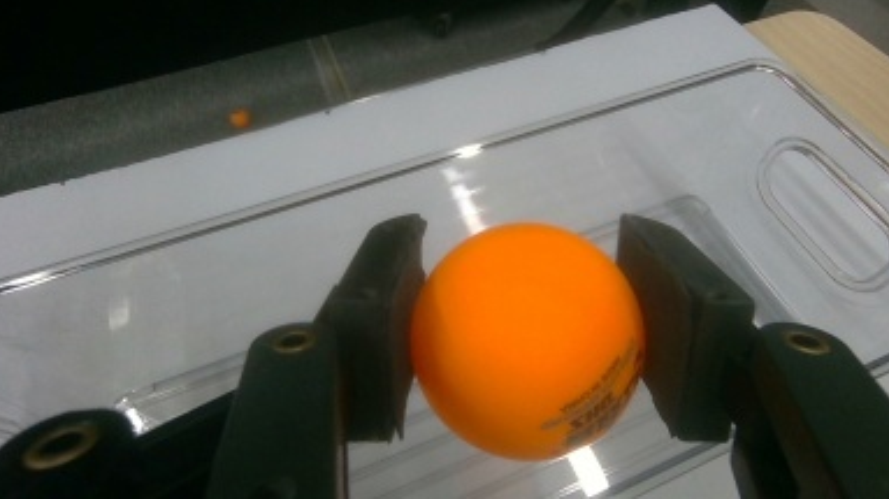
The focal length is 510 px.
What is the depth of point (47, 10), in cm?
91.2
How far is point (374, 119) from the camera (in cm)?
26.0
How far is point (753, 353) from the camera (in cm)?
6.9
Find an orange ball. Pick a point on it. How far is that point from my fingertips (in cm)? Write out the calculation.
Where the fingertips would meet: pixel (514, 249), depth ≈ 11.2 cm
Orange ball: pixel (525, 337), depth ≈ 7.6 cm
Ahead = object depth - fingertip depth = 7.6 - 11.2 = -3.6 cm
Right of the fingertips ≈ -0.1 cm
Down from the fingertips ≈ 1.1 cm
Distance = √(ahead² + right² + down²) = √((-3.6)² + (-0.1)² + 1.1²) = 3.8 cm
